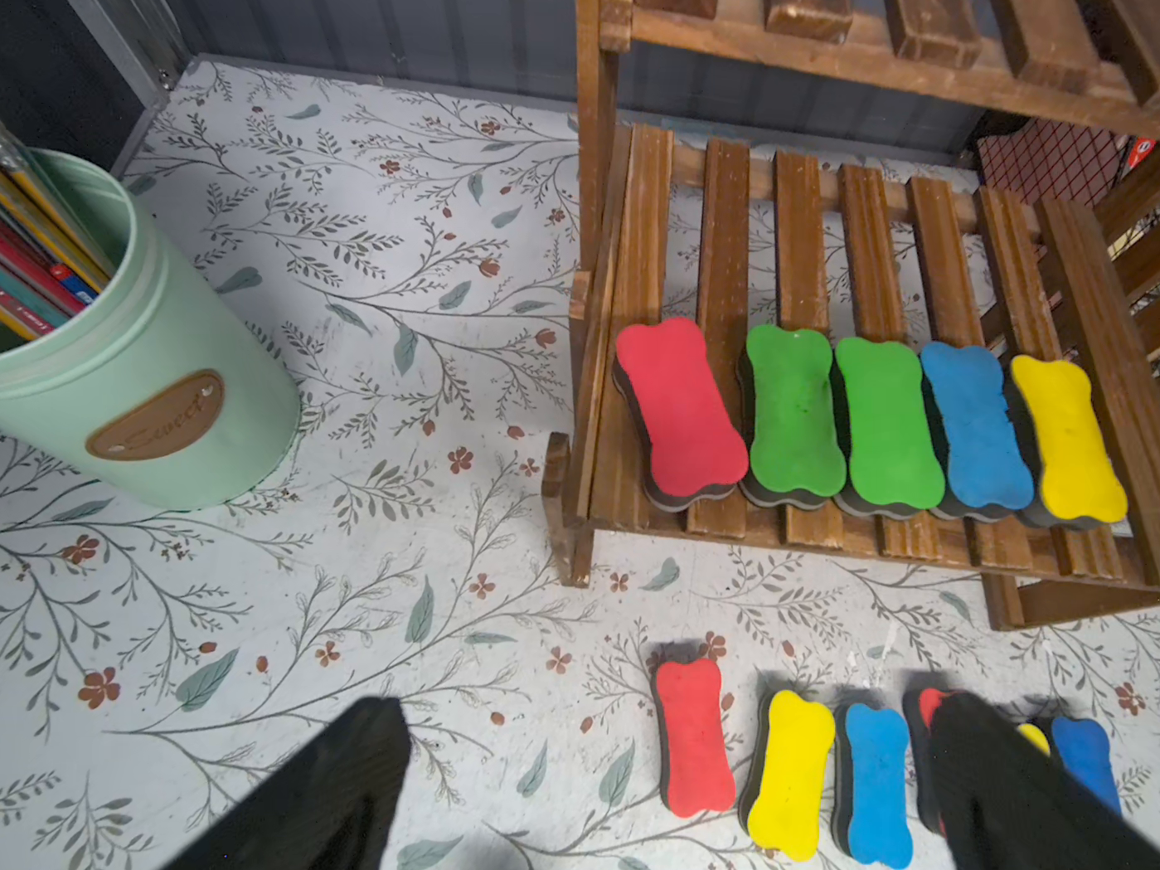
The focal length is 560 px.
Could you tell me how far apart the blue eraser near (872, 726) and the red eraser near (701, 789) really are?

Just about 104 mm.

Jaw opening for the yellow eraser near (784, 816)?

Looks like 34 mm.

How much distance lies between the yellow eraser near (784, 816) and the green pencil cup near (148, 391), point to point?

366 mm or so.

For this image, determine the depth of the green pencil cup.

253 mm from the camera.

